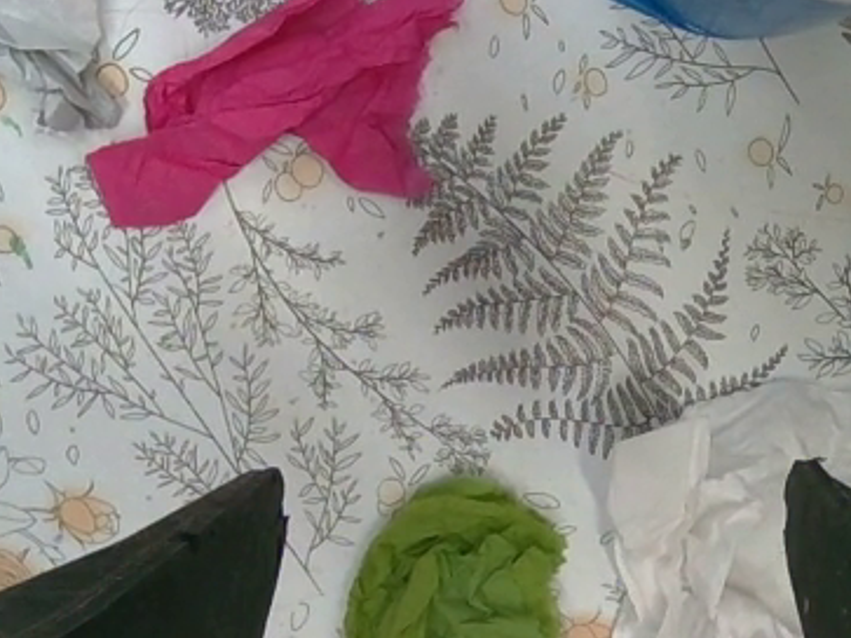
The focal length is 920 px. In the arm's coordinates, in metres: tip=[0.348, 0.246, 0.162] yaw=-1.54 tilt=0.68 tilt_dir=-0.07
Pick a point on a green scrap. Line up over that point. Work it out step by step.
Green scrap: pixel (460, 571)
Going straight down, the gripper lands at: (502, 340)
Offset right in the picture: about -0.014 m
Offset up in the picture: about -0.073 m
Picture right, in the arm's axes = (cos(yaw), sin(yaw)) = (cos(-1.54), sin(-1.54)) = (0.031, -1.000)
Picture up, in the arm's axes = (-sin(yaw), cos(yaw)) = (1.000, 0.031)
Move = offset right * picture right + offset up * picture up = -0.014 * (0.031, -1.000) + (-0.073) * (1.000, 0.031) = (-0.073, 0.012) m
New position = tip + move = (0.348, 0.246) + (-0.073, 0.012) = (0.275, 0.258) m
Length of the move = sqrt((-0.073)^2 + 0.012^2) = 0.074 m
Lined up already (within 0.02 m)? 0.074 >= 0.02, so no
